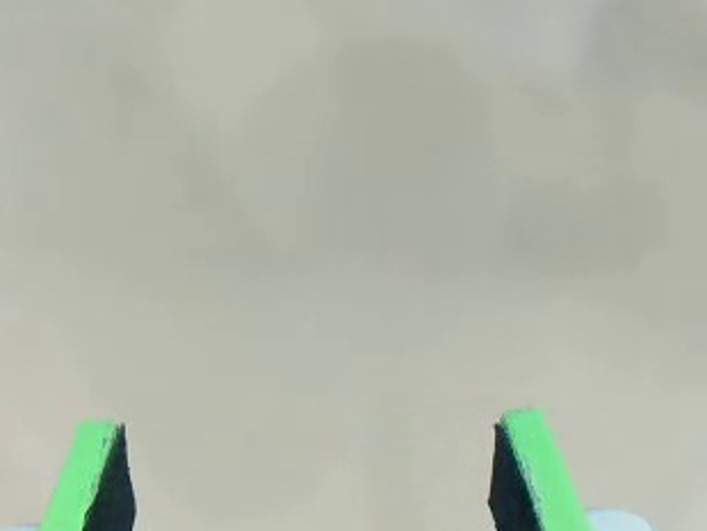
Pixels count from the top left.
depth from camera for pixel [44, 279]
Somewhere near 39.7cm.
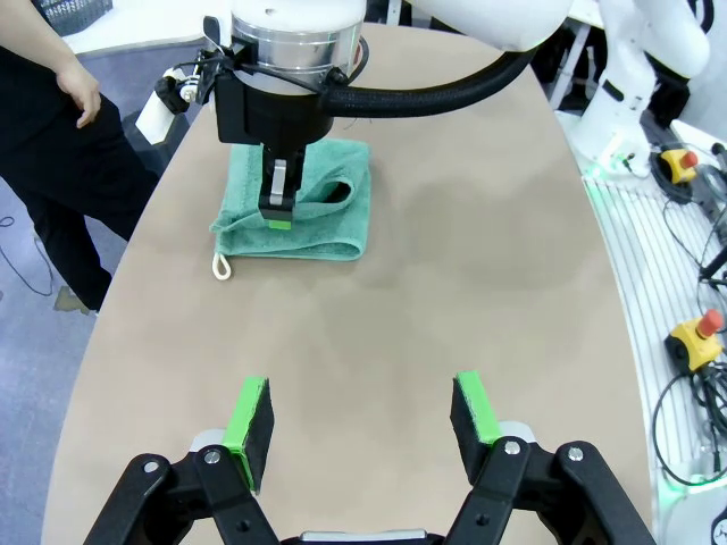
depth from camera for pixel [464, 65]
Somewhere near 71.6cm.
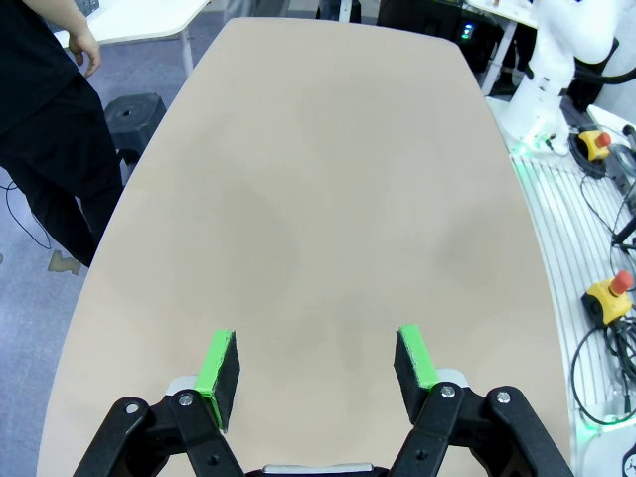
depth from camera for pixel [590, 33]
Somewhere near 46.7cm.
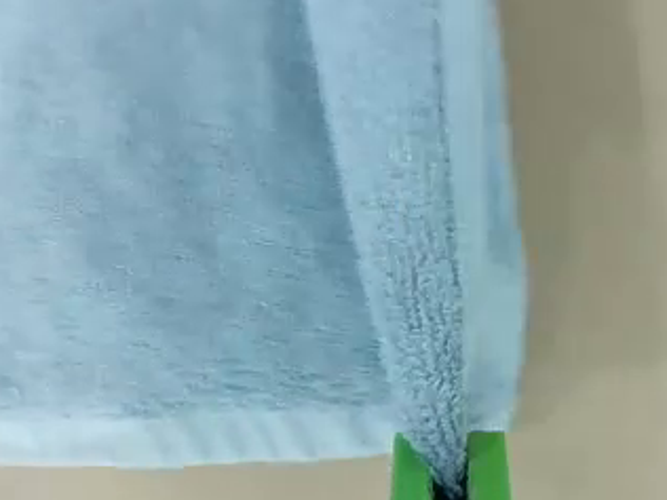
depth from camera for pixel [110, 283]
Somewhere near 22.8cm.
